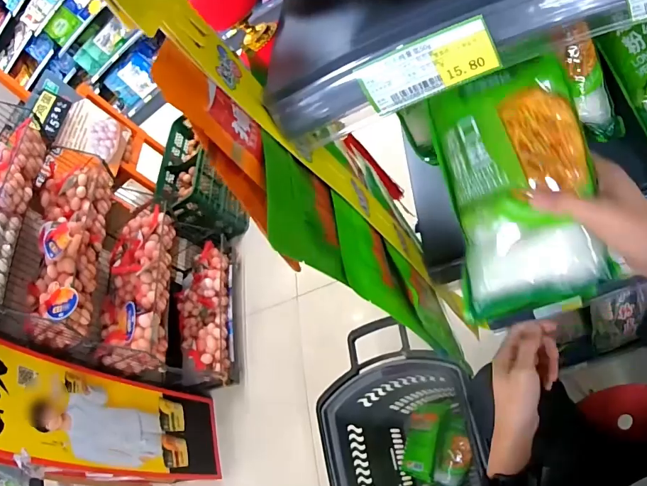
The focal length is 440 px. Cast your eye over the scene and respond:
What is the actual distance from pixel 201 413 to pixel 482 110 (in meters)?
1.712

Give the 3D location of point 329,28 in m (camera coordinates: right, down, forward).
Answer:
(-0.002, -0.159, 0.300)

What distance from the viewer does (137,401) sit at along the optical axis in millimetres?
1412

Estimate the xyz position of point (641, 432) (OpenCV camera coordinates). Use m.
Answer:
(0.532, 0.342, 0.557)

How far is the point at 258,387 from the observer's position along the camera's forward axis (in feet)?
5.424

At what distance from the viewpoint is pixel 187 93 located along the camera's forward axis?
22.1 cm

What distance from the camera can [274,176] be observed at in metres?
0.271

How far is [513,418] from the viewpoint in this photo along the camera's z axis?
15.00 inches

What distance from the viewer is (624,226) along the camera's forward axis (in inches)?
10.78

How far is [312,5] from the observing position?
0.332 metres

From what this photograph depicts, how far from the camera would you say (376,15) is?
0.270 metres

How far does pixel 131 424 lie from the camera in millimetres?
1340

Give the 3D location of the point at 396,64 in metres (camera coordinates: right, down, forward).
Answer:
(0.041, -0.110, 0.250)
